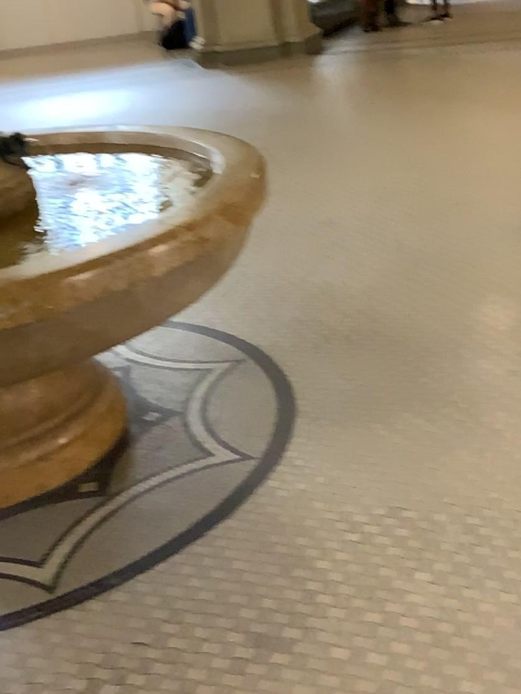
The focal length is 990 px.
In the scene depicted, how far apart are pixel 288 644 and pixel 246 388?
1.25m

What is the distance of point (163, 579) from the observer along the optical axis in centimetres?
241

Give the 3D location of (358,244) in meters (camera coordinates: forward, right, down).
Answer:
(4.48, 0.45, -0.47)

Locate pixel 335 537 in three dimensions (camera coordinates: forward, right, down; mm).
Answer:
(2473, 185, 470)

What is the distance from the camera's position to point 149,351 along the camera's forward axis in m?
3.56

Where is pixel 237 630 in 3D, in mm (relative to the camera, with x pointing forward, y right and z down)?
(2201, -49, 619)

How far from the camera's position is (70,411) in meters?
2.96

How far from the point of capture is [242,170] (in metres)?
2.75

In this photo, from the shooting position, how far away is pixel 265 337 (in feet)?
12.0

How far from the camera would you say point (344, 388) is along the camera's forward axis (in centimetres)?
319

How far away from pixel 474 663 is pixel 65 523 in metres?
1.17

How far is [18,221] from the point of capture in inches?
108

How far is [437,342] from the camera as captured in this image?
343cm

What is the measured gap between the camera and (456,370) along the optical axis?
10.6 feet
